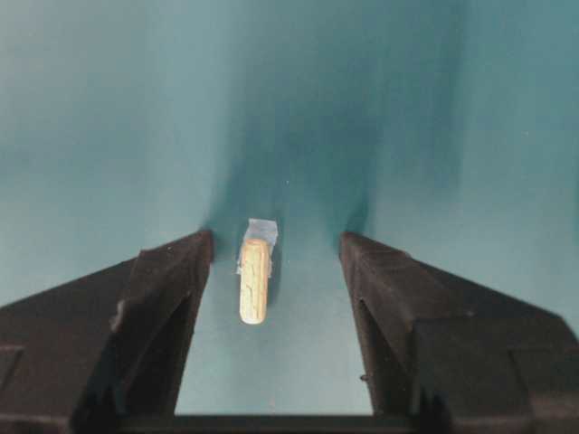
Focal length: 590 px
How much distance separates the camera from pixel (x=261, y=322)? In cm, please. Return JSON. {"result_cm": 17.8}
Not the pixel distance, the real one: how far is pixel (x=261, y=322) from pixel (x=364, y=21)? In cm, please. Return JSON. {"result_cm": 9.1}
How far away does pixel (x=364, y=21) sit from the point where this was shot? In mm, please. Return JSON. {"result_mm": 157}
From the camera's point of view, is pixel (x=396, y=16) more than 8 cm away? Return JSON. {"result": true}
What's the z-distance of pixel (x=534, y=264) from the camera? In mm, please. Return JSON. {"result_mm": 179}
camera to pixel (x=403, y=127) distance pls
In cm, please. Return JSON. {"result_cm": 16.6}
